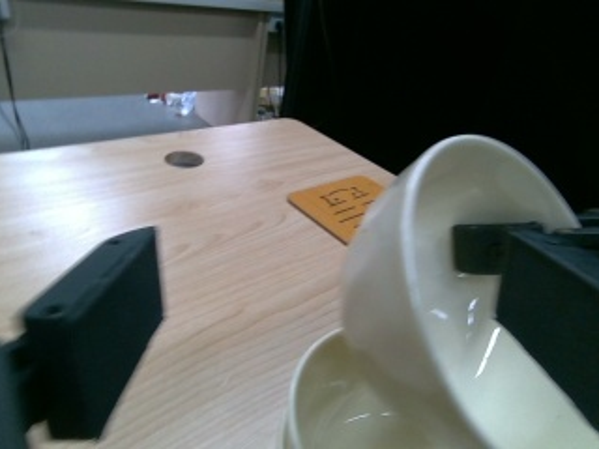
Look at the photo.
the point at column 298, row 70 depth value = 1.458 m.
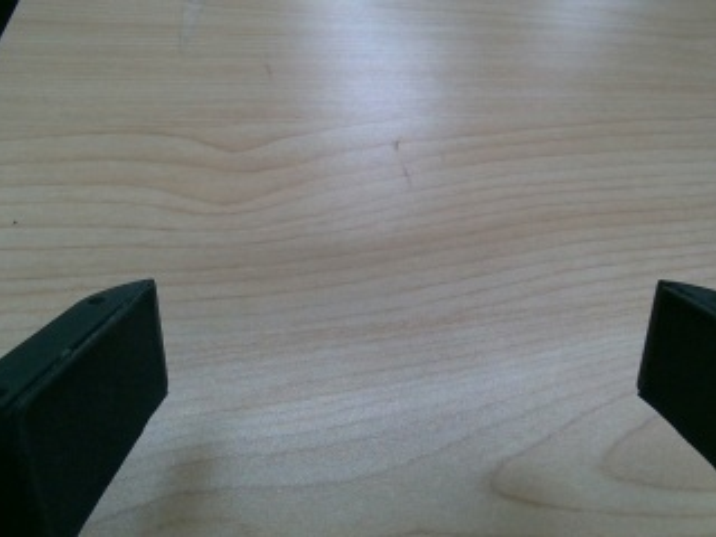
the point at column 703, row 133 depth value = 0.200 m.
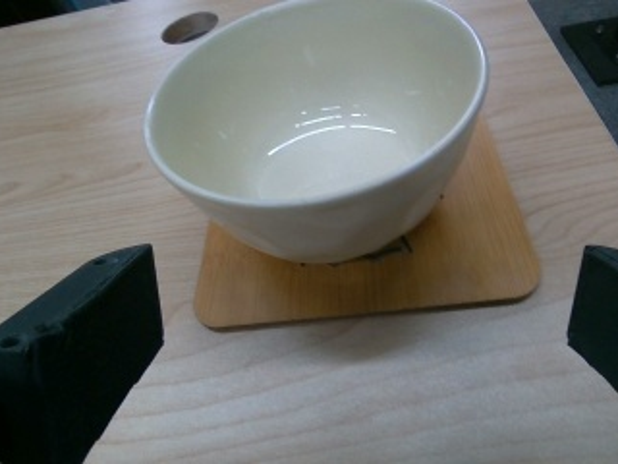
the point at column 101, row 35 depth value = 0.382 m.
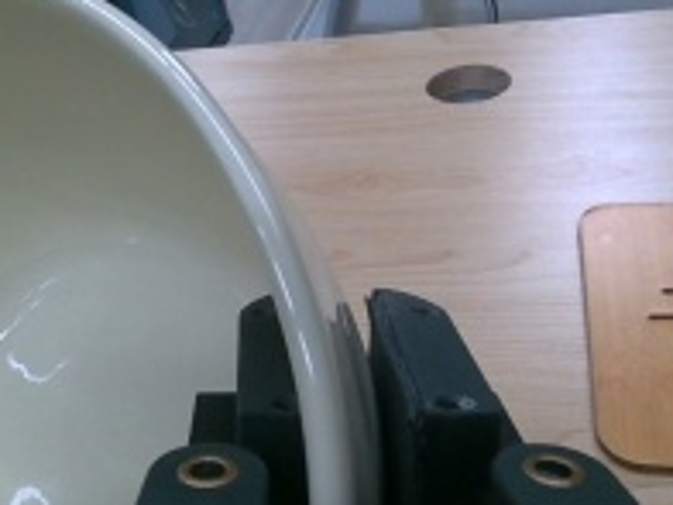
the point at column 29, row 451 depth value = 0.162 m.
